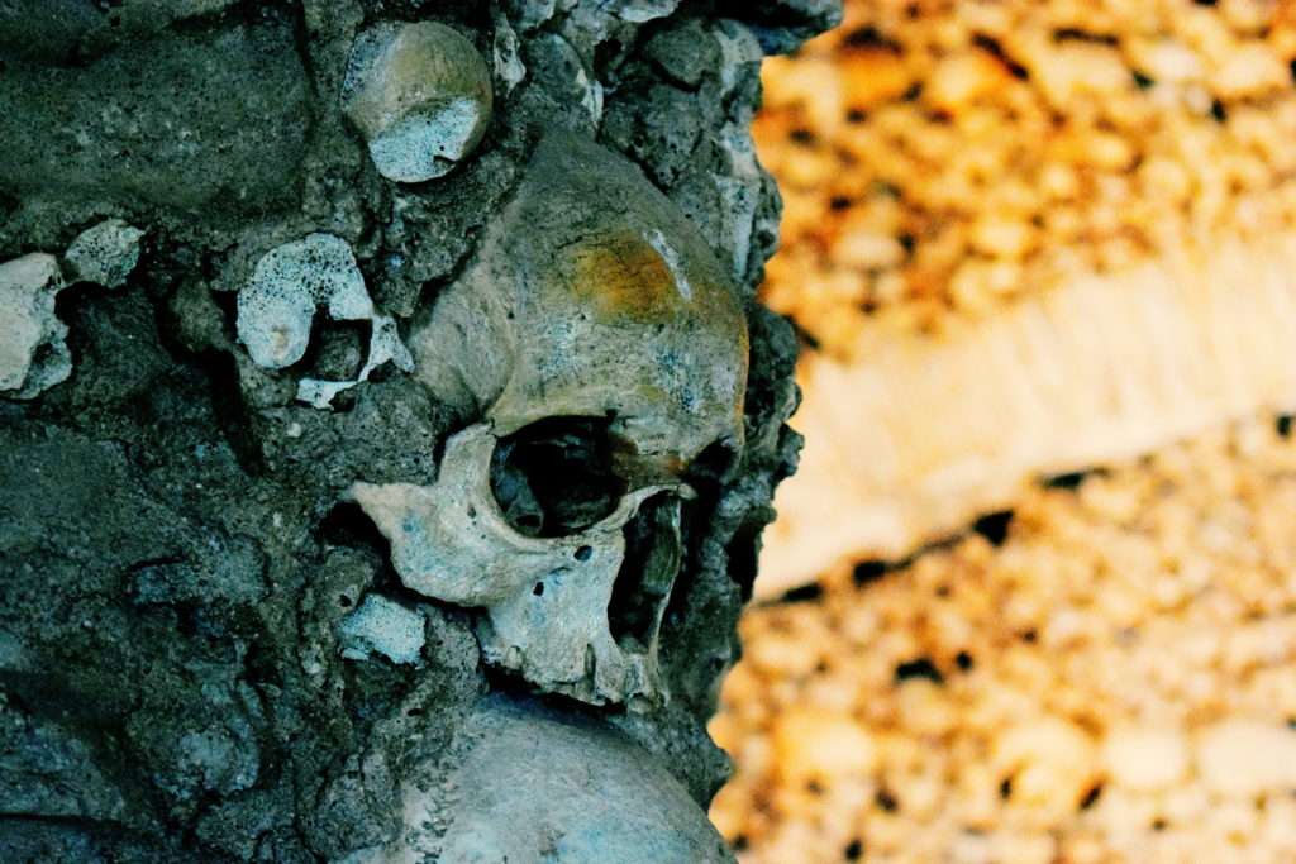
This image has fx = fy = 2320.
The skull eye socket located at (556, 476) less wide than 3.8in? yep
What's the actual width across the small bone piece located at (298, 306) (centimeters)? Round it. About 6cm across.
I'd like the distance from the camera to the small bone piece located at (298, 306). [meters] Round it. It's 0.70m away.
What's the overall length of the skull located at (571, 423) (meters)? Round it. About 0.17m.
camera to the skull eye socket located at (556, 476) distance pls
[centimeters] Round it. That's 76cm.
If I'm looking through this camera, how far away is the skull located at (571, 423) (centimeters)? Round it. It's roughly 74cm from the lens.
